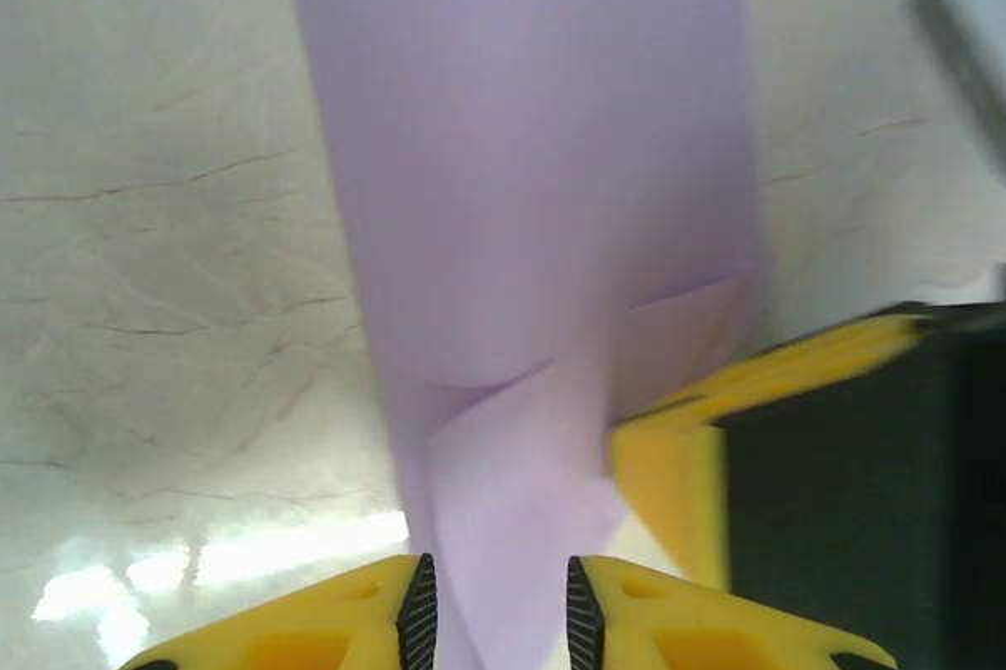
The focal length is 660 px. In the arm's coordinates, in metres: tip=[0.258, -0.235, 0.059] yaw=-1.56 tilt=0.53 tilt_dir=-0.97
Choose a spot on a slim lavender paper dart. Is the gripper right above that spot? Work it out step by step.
Slim lavender paper dart: pixel (535, 101)
Where the gripper would land: (403, 484)
Offset right in the picture ≈ 0.029 m
Offset up in the picture ≈ 0.076 m
Picture right, in the arm's axes = (cos(yaw), sin(yaw)) = (cos(-1.56), sin(-1.56)) = (0.011, -1.000)
Picture up, in the arm's axes = (-sin(yaw), cos(yaw)) = (1.000, 0.011)
Move = offset right × picture right + offset up × picture up = 0.029 × (0.011, -1.000) + 0.076 × (1.000, 0.011) = (0.076, -0.028) m
Goal = tip + move = (0.258, -0.235) + (0.076, -0.028) = (0.334, -0.263) m
Length of the move = √(0.076² + (-0.028)²) = 0.081 m
Lined up (within 0.02 m)? 0.081 ≥ 0.02, so no
